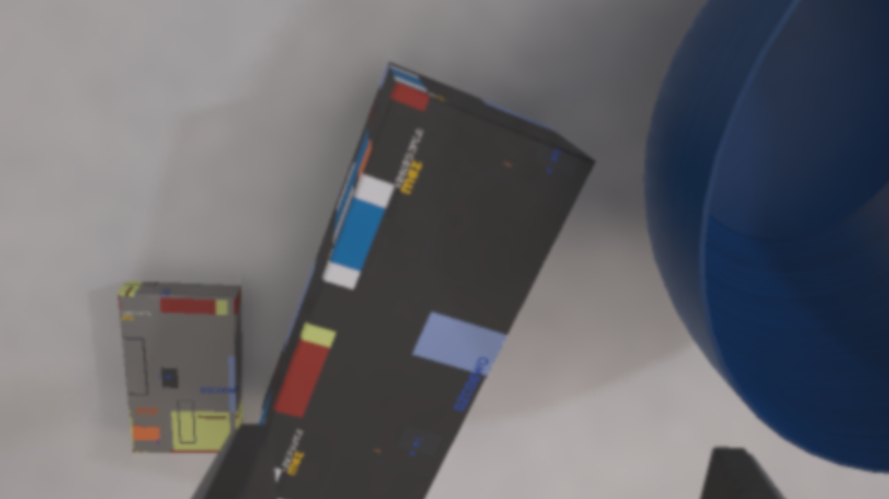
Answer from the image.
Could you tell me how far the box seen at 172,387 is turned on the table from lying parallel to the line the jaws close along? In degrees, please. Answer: 86
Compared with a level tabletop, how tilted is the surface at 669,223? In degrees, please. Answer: 85
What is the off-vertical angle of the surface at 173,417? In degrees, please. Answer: 90
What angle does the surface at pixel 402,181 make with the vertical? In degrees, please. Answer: 90
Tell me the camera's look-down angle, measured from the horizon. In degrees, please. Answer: 65
